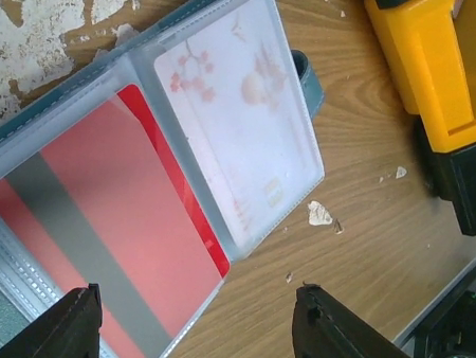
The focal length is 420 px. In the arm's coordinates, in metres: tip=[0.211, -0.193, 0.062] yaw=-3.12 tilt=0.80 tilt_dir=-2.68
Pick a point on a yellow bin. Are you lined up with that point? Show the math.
Yellow bin: at (461, 69)
Spot straight below the gripper: (102, 263)
Error right in the image ≈ 0.206 m
Error up in the image ≈ 0.067 m
Image right, in the arm's axes = (cos(yaw), sin(yaw)) = (cos(-3.12), sin(-3.12)) = (-1.000, -0.022)
Image up, in the arm's axes = (-sin(yaw), cos(yaw)) = (0.022, -1.000)
Move = error right * image right + error up * image up = 0.206 * (-1.000, -0.022) + 0.067 * (0.022, -1.000) = (-0.205, -0.072) m
New position = tip + move = (0.211, -0.193) + (-0.205, -0.072) = (0.006, -0.265) m
Length of the move = sqrt((-0.205)^2 + (-0.072)^2) = 0.217 m
Lined up (within 0.02 m)? 0.217 >= 0.02, so no
